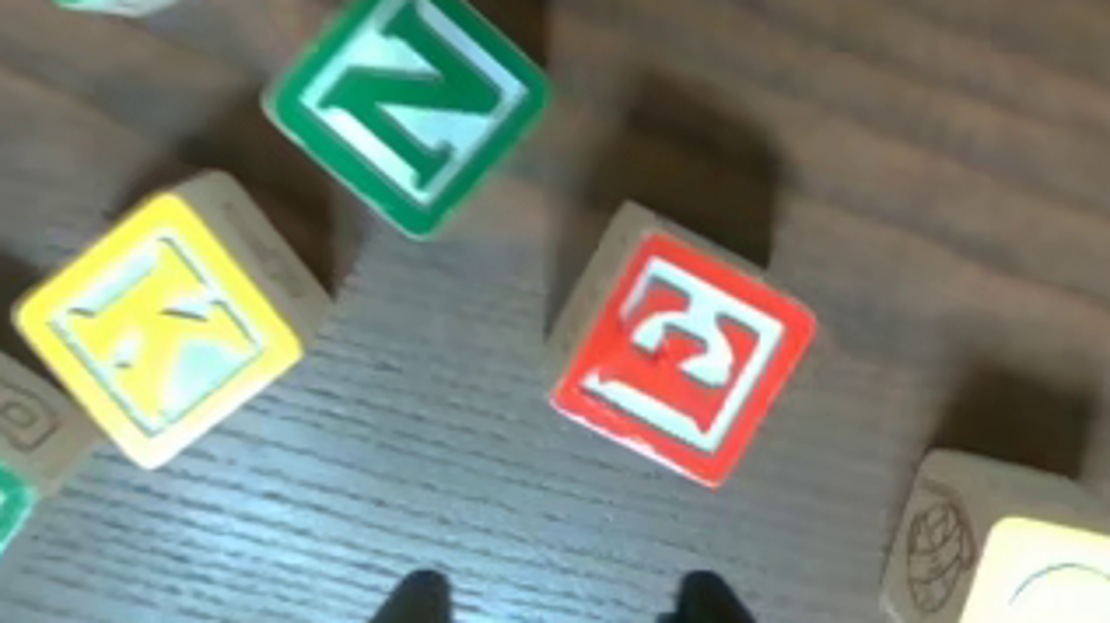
Q: Say how far the red-faced block at column 677, row 337 is from the yellow cube at column 173, row 320.
[a] 0.135 m
[b] 0.071 m
A: b
